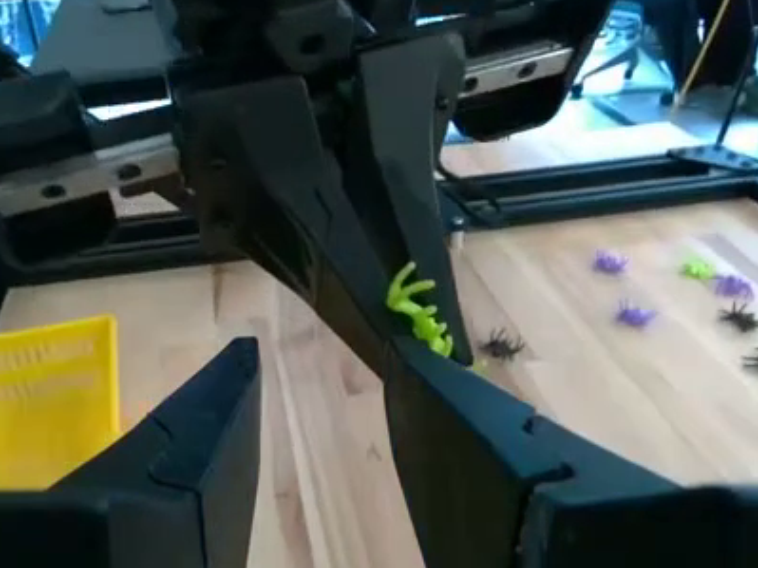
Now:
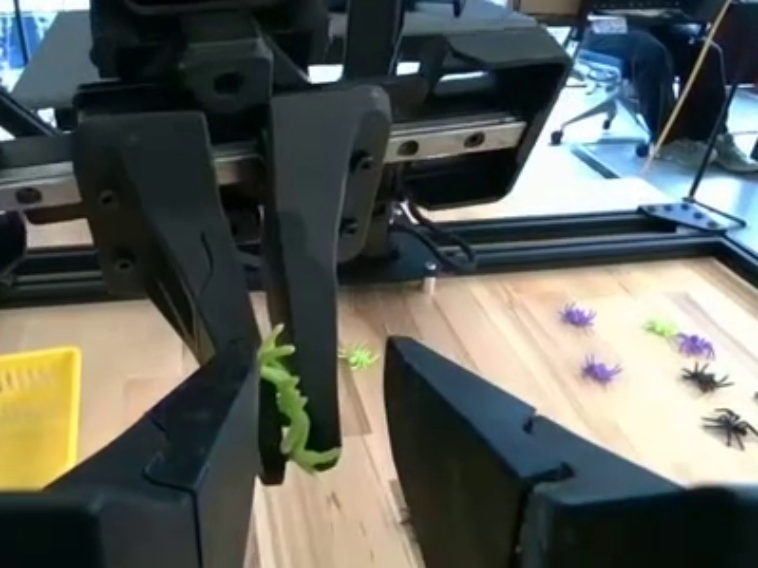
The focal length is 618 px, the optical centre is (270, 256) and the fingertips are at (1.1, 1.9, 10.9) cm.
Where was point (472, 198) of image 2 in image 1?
[523, 124]
